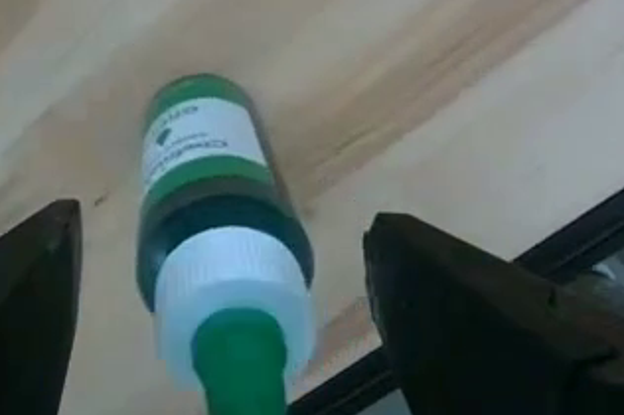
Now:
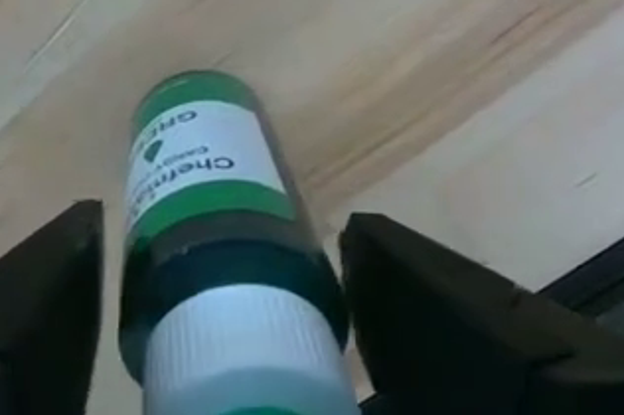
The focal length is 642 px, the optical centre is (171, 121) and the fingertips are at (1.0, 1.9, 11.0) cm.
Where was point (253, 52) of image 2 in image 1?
[248, 58]
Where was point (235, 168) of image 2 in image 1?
[229, 148]
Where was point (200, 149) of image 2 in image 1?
[201, 134]
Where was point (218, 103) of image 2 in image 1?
[216, 100]
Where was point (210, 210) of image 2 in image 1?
[206, 176]
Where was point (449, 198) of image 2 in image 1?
[416, 185]
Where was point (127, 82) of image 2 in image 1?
[140, 83]
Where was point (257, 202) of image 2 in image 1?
[246, 171]
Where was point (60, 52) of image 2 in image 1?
[83, 60]
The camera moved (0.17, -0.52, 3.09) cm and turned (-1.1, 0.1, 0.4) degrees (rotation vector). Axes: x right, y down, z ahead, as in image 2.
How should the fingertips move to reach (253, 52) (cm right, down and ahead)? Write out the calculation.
Match in image 1: (248, 58)
Lens distortion: small
Without the rotation = (248, 58) rotated by (1.1, -0.1, -0.4) degrees = (247, 45)
Disparity in y = 45 − 52 = -7 px, too small to triangulate
Depth ≈ 16.2 cm
Right of the camera = (x − centre x) × depth ÷ focal length = (253 − 171) × 16.2 ÷ 642 = 2.1 cm
Down from the camera = (y − centre y) × depth ÷ focal length = (52 − 121) × 16.2 ÷ 642 = -1.7 cm
From the fingertips = (right, down, depth) − fingertips = (2.1, -1.7, 16.2) − (1.0, 1.9, 11.0) = (1.1, -3.6, 5.2) cm
Is that point where the fingertips would close? no
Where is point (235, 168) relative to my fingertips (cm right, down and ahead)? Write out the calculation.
Match in image 1: (229, 148)
Lens distortion: small
Without the rotation = (229, 148) rotated by (1.1, -0.1, -0.4) degrees = (228, 135)
Disparity in y = 135 − 168 = -33 px
Pixels from centre = 135 − 121 = 14 px
Depth = (focal length × move down − pixels from centre × move ahead) ÷ disparity = (642 × (-0.52) − 14 × 3.09) ÷ (-33) = (-333.84 − 43.26) ÷ (-33) = -377.1 ÷ (-33) = 11.4 cm
Right of the camera = (x − centre x) × depth ÷ focal length = (235 − 171) × 11.4 ÷ 642 = 1.1 cm
Down from the camera = (y − centre y) × depth ÷ focal length = (168 − 121) × 11.4 ÷ 642 = 0.8 cm
From the fingertips = (right, down, depth) − fingertips = (1.1, 0.8, 11.4) − (1.0, 1.9, 11.0) = (0.1, -1.1, 0.4) cm
Is that point where the fingertips would close? maybe
